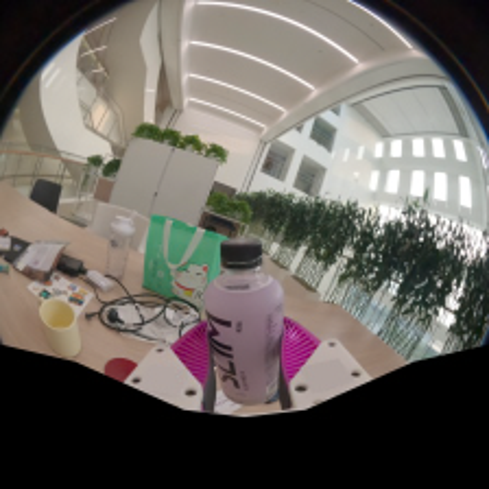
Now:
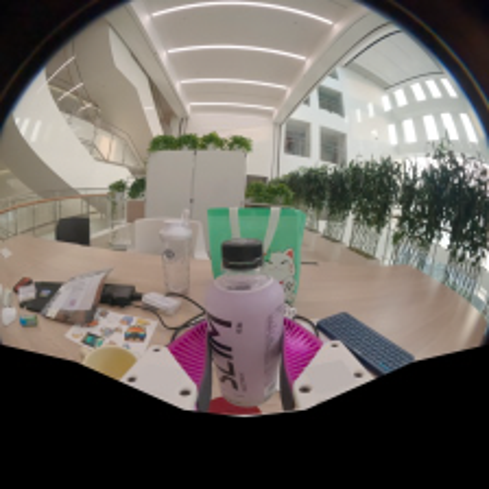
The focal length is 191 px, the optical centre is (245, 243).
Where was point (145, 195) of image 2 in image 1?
[116, 176]
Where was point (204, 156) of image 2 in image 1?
[180, 155]
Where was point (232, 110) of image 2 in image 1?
[225, 116]
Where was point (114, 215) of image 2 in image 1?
[84, 186]
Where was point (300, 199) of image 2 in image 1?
[259, 219]
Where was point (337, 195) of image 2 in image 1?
[294, 224]
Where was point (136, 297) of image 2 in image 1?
[82, 271]
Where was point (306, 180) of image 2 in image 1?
[270, 202]
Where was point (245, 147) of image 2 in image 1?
[221, 157]
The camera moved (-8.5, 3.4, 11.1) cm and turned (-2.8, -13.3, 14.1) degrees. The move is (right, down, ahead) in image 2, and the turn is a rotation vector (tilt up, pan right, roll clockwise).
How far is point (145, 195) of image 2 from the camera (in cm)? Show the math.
Match in image 1: (116, 176)
Lens distortion: too large to triangulate
Depth by eye: about 258.5 cm
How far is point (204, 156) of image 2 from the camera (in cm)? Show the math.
Match in image 1: (180, 155)
Lens distortion: too large to triangulate
Depth by eye: about 255.3 cm
